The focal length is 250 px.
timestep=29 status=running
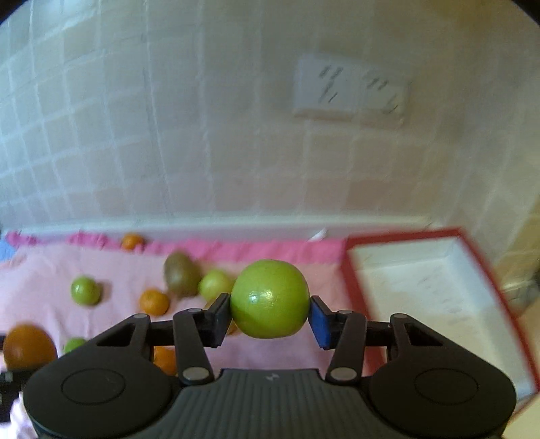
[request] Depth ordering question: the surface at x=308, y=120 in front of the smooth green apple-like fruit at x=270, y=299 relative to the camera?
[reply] no
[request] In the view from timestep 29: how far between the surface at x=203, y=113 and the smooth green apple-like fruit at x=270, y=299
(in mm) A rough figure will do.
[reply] approximately 300 millimeters
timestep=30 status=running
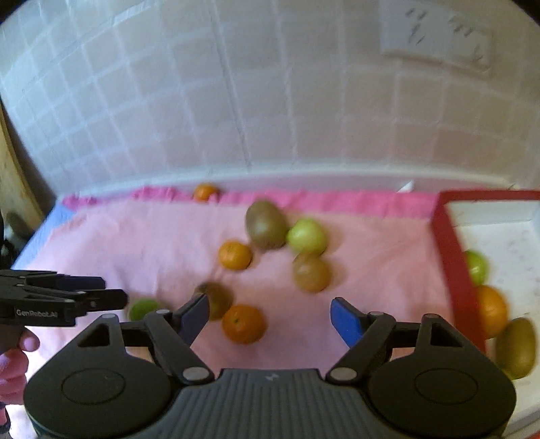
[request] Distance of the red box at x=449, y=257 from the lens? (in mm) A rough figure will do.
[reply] approximately 235 millimeters
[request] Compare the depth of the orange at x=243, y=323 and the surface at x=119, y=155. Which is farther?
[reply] the surface at x=119, y=155
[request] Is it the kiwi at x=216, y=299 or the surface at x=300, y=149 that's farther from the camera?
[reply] the surface at x=300, y=149
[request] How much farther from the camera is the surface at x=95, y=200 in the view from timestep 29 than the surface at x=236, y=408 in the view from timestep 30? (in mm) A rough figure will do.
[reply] 347 millimeters
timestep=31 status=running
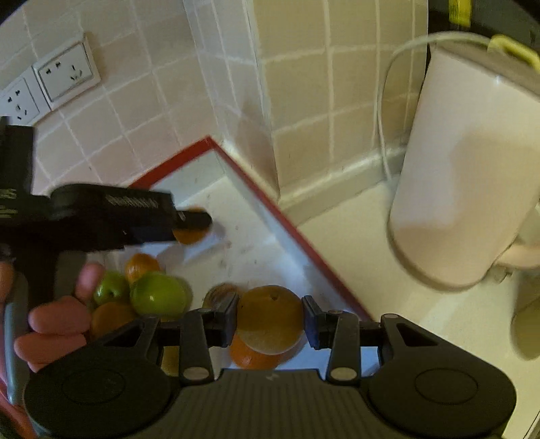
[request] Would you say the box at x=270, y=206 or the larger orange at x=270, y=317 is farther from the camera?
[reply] the box
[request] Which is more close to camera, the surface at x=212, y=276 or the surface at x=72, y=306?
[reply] the surface at x=72, y=306
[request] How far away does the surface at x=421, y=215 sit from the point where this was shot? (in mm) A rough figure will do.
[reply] approximately 223 millimeters
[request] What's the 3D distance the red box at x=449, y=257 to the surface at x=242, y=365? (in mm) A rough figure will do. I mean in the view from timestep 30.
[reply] approximately 255 millimeters
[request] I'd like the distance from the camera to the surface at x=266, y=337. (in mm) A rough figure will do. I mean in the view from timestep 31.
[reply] approximately 121 millimeters
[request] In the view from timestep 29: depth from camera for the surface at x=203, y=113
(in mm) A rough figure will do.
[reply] approximately 317 millimeters
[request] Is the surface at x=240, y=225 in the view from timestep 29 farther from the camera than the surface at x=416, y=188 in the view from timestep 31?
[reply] yes
